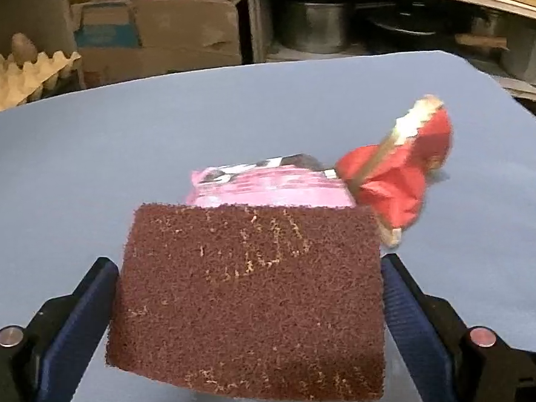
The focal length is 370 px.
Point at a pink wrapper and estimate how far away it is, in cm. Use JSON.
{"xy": [262, 184], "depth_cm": 20.3}
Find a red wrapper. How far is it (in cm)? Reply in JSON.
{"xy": [401, 166], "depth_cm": 20.6}
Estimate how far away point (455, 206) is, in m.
0.233
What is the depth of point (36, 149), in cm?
31.7
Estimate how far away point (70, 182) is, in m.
0.277
